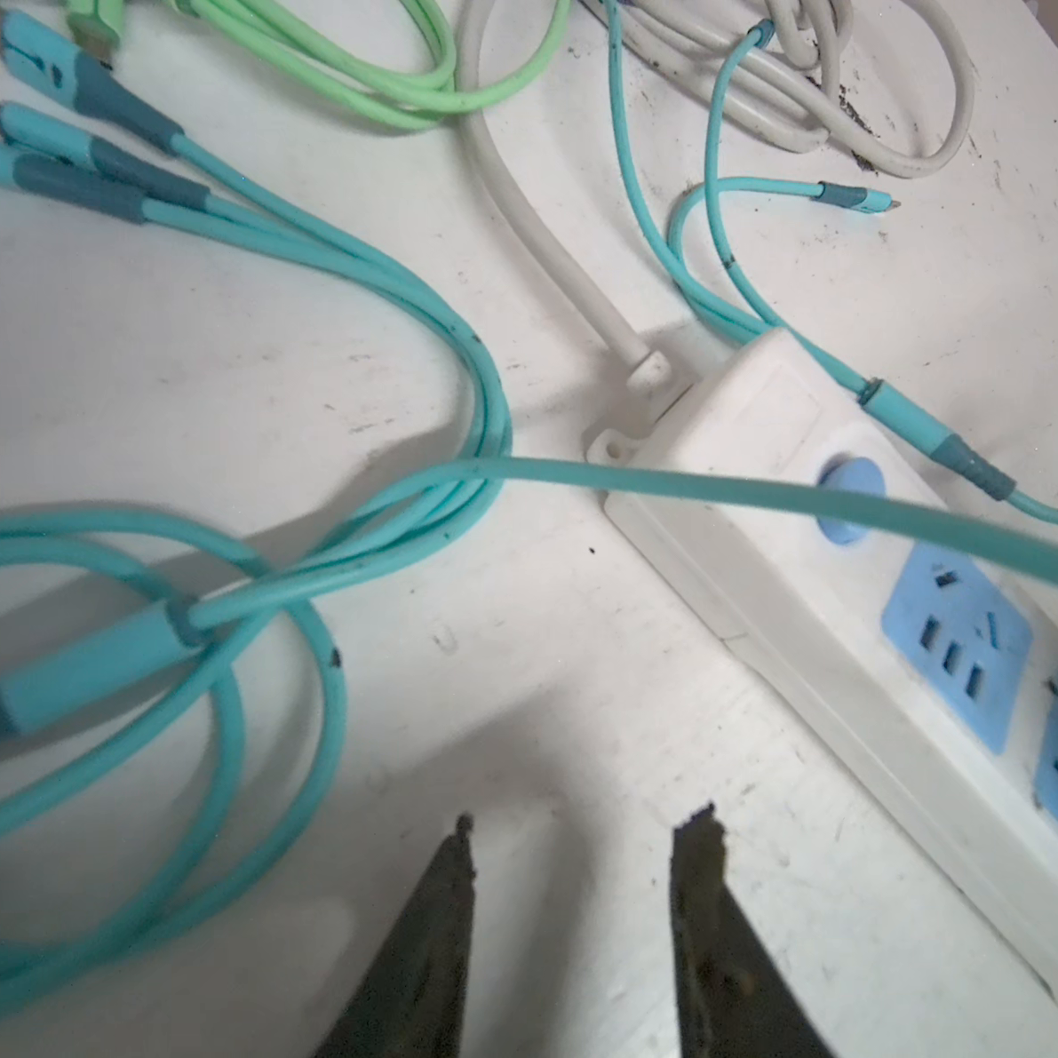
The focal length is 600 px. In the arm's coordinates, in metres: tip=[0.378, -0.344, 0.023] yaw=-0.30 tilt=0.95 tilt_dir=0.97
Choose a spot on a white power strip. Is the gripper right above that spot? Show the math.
White power strip: pixel (791, 593)
Where the gripper would land: (535, 862)
Gap right in the image ~ 0.039 m
Gap up in the image ~ 0.042 m
Image right, in the arm's axes = (cos(yaw), sin(yaw)) = (cos(-0.30), sin(-0.30)) = (0.955, -0.296)
Image up, in the arm's axes = (-sin(yaw), cos(yaw)) = (0.296, 0.955)
Move = gap right * image right + gap up * image up = 0.039 * (0.955, -0.296) + 0.042 * (0.296, 0.955) = (0.050, 0.029) m
Goal = tip + move = (0.378, -0.344) + (0.050, 0.029) = (0.428, -0.315) m
Length of the move = sqrt(0.050**2 + 0.029**2) = 0.058 m
Lined up (within 0.02 m)? 0.058 >= 0.02, so no
